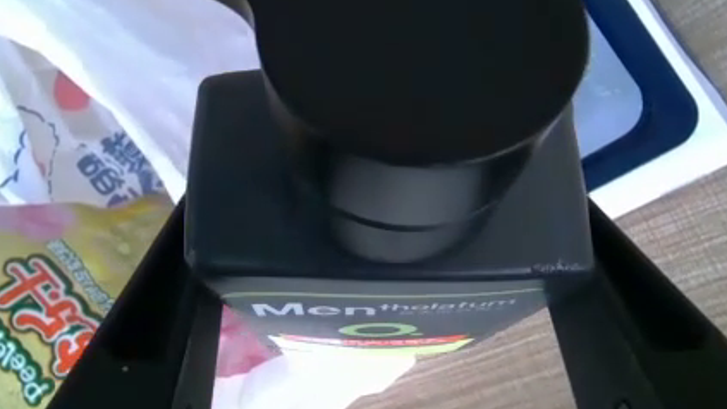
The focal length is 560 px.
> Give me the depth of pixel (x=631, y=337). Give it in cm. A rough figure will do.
roughly 8 cm
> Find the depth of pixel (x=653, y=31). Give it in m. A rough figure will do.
roughly 0.19 m
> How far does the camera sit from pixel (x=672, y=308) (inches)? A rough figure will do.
roughly 4 in
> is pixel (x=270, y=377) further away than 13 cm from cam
yes
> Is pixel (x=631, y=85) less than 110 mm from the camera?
no
